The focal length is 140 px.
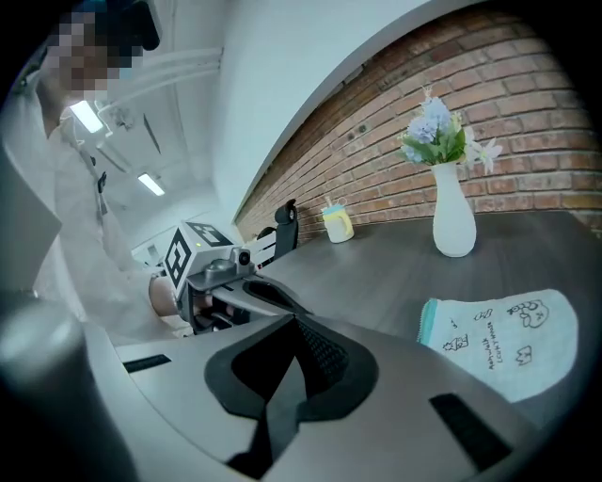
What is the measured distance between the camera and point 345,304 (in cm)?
27.9

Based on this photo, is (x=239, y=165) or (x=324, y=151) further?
(x=239, y=165)

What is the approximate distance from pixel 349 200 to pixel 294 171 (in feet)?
1.641

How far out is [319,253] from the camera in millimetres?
623

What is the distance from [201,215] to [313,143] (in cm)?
447.3

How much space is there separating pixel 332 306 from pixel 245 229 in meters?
3.391

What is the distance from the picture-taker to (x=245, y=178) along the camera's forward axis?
148.9cm

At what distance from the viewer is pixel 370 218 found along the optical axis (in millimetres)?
701

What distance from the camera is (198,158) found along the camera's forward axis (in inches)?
105.82

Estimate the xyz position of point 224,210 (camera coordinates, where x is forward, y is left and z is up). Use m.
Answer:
(3.976, 2.258, 1.039)

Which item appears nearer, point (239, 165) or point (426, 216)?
point (426, 216)

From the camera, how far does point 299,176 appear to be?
990mm

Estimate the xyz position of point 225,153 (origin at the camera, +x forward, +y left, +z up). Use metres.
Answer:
(1.704, 1.051, 1.300)

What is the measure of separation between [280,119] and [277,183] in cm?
63.3

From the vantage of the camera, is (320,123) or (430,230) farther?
(320,123)

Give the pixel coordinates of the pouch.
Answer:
(503,340)

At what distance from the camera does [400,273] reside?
283 millimetres

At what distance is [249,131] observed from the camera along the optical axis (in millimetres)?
965
